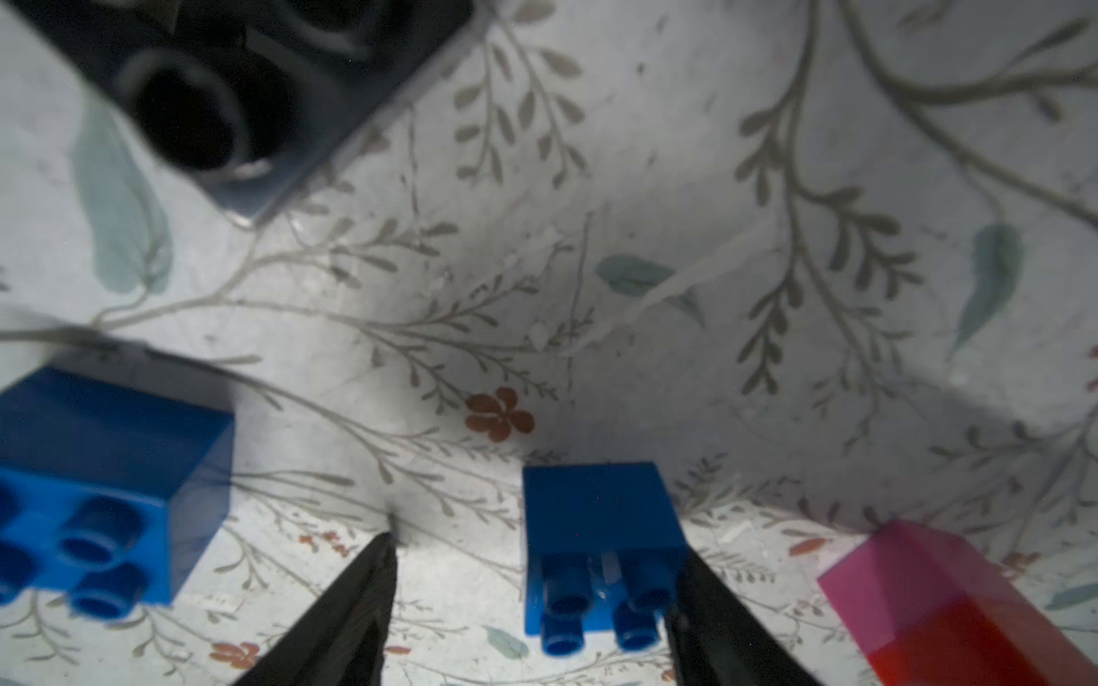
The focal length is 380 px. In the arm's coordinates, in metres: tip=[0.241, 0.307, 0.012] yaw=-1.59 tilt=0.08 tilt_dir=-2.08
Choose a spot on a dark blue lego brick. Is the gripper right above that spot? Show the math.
Dark blue lego brick: at (600, 516)
Spot straight below the gripper: (535, 554)
Error right in the image ≈ 0.013 m
Error up in the image ≈ 0.022 m
Image right, in the arm's axes = (cos(yaw), sin(yaw)) = (cos(-1.59), sin(-1.59)) = (-0.019, -1.000)
Image up, in the arm's axes = (-sin(yaw), cos(yaw)) = (1.000, -0.019)
Move = error right * image right + error up * image up = 0.013 * (-0.019, -1.000) + 0.022 * (1.000, -0.019) = (0.022, -0.013) m
Target = tip + move = (0.241, 0.307) + (0.022, -0.013) = (0.263, 0.294) m
Length of the move = sqrt(0.022^2 + (-0.013)^2) = 0.026 m
Lined up (within 0.02 m)? 0.026 >= 0.02, so no
